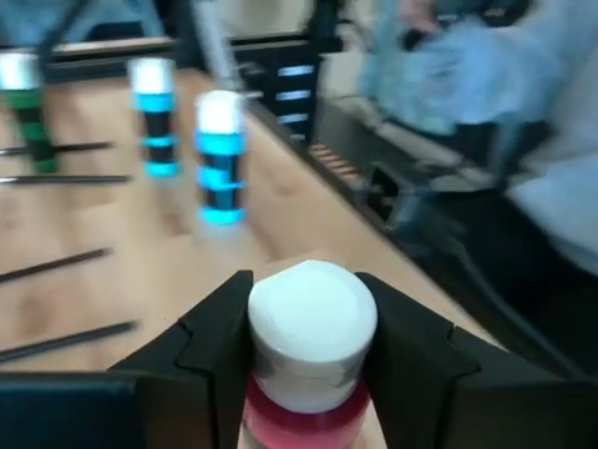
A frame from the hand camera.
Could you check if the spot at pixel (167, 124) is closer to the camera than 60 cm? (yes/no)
yes
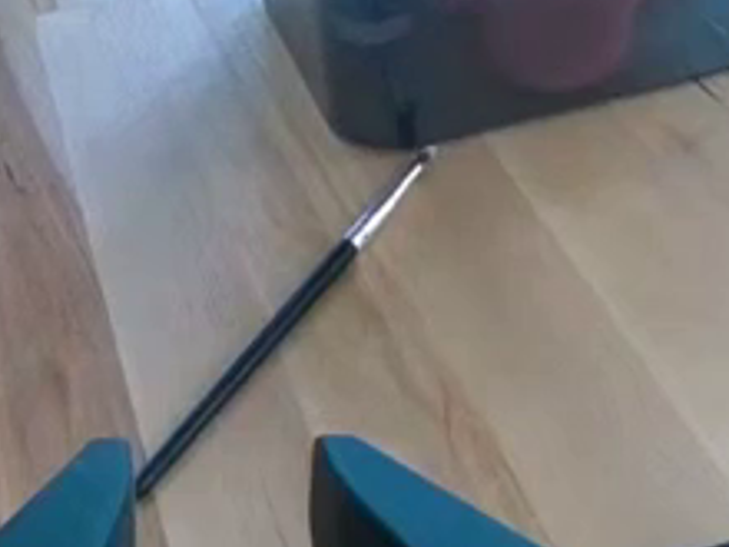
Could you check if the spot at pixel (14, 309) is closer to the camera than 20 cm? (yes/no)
no
